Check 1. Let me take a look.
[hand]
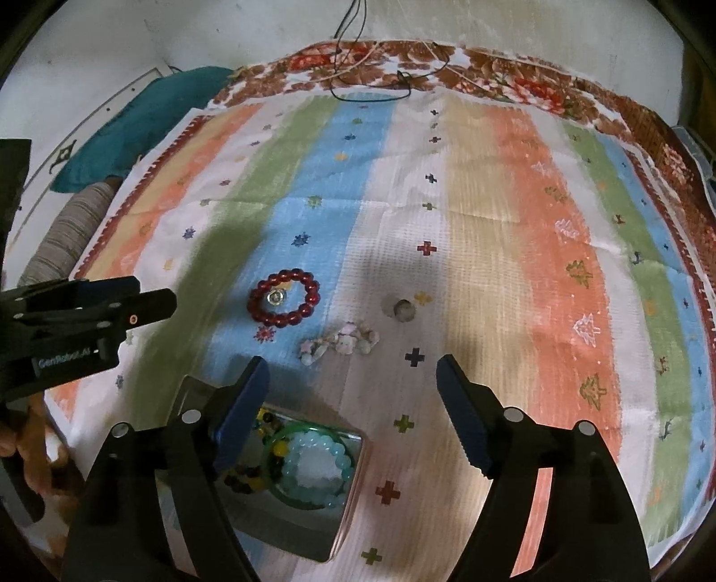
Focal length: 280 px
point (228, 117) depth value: 22.1 in.
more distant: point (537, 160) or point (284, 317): Point (537, 160).
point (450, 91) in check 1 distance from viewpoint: 19.3 in.
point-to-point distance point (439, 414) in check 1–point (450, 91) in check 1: 25.8 in.
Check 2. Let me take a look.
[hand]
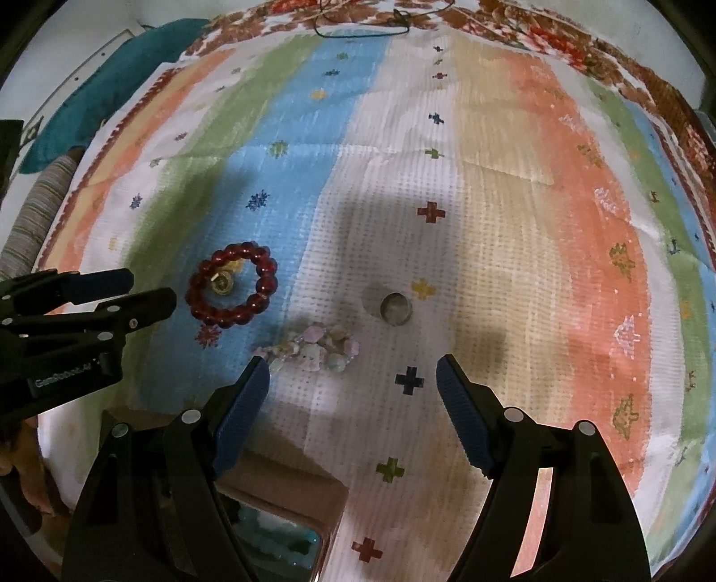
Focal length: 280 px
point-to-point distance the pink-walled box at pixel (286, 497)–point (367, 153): 9.6 in.
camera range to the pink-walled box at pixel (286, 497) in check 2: 3.7 in.
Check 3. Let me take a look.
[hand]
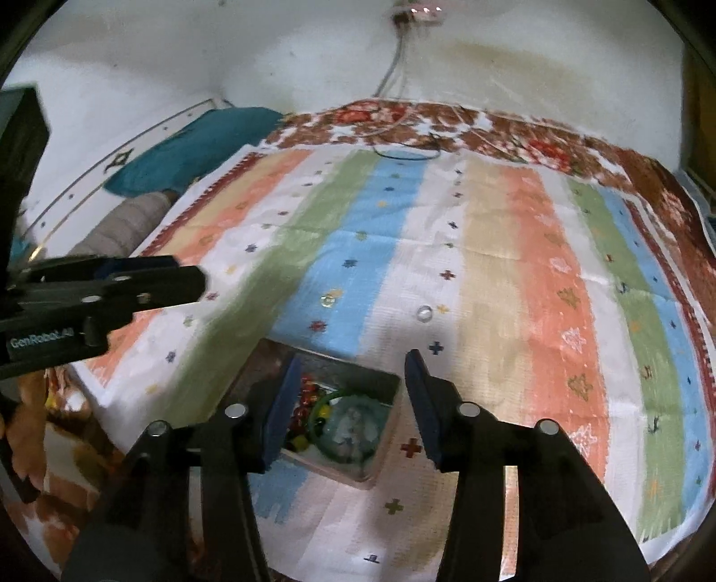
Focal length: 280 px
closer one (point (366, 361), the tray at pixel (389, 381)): The tray at pixel (389, 381).
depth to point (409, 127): 30.6 in.
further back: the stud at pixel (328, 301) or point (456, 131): Point (456, 131).
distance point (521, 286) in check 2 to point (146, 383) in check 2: 11.5 in.
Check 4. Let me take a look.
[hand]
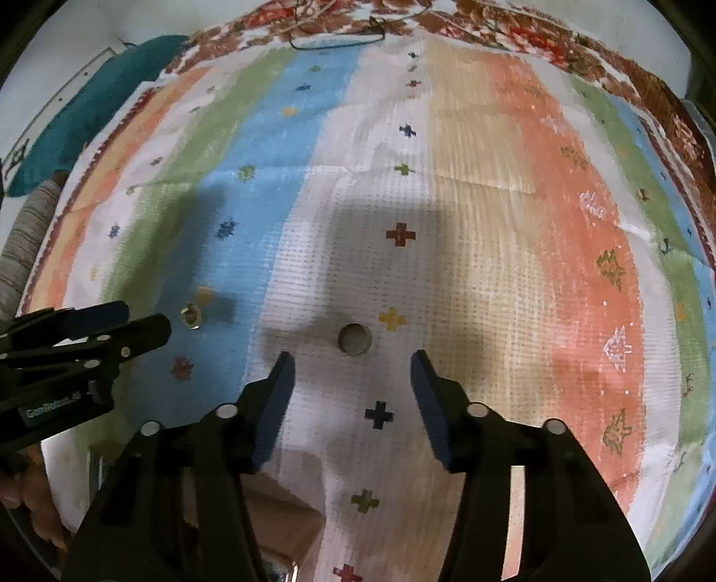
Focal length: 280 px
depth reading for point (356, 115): 9.3 in.
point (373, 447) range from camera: 5.4 in.
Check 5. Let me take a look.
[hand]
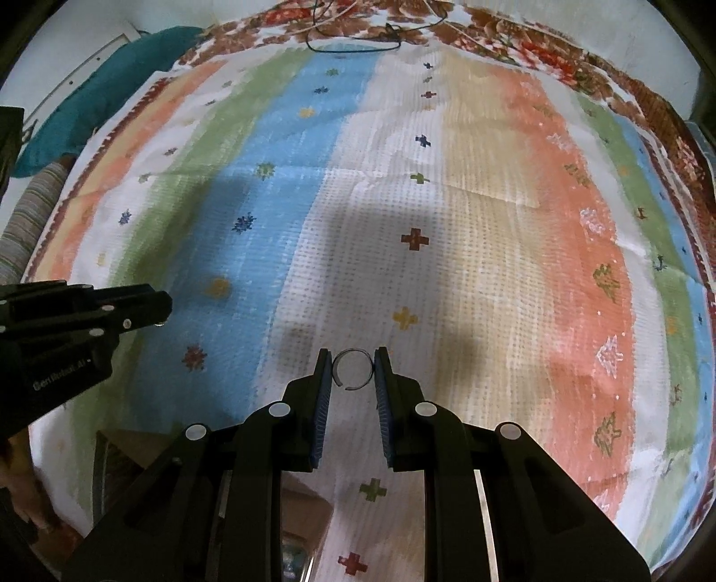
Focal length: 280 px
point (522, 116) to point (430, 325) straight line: 12.9 in.
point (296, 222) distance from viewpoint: 8.2 in.
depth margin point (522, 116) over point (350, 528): 5.6 in.
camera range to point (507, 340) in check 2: 6.0 in.
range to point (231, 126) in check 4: 10.5 in.
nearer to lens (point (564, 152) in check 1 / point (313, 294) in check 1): Point (313, 294) in check 1.
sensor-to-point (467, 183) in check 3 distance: 20.9 in.
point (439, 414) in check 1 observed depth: 7.8 in.
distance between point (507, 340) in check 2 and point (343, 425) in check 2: 4.5 in.
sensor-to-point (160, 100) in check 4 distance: 14.6 in.
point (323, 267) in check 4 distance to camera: 7.1 in.
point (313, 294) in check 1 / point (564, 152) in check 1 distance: 20.5 in.
